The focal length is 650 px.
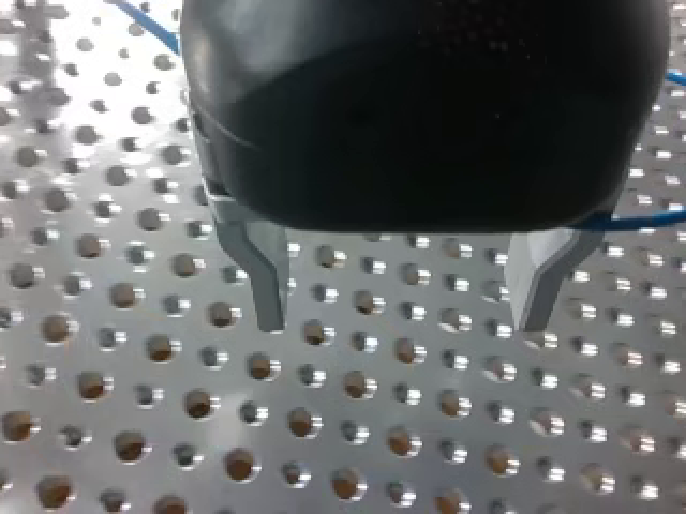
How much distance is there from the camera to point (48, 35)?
0.245m

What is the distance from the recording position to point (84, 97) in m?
0.232

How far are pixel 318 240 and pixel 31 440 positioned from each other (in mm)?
101

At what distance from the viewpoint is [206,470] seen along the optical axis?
16.9cm

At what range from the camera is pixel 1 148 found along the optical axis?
21.3 cm

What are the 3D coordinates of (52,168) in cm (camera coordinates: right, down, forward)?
(-9.3, -2.9, 21.3)

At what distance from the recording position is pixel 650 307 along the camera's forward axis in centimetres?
22.3

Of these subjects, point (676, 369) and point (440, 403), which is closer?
point (440, 403)

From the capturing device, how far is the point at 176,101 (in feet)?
0.781

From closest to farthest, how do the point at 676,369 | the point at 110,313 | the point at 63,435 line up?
the point at 63,435 → the point at 110,313 → the point at 676,369

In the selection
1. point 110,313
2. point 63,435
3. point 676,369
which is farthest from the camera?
point 676,369

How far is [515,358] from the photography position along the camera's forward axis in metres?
0.203

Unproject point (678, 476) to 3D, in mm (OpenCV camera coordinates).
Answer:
(99, 65, 190)

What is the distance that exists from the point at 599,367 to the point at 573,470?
3.7 cm

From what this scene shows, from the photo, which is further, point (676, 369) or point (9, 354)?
point (676, 369)

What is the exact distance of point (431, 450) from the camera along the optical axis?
18.1cm

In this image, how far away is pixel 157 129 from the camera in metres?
0.229

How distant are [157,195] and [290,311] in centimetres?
5.9

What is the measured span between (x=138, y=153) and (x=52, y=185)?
1.15 inches

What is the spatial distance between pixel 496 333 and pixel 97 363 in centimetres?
12.0

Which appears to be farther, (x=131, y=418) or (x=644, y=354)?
(x=644, y=354)

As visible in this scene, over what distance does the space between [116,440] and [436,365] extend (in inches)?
3.64

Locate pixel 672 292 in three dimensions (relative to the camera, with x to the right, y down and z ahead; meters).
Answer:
(0.116, 0.013, 0.229)
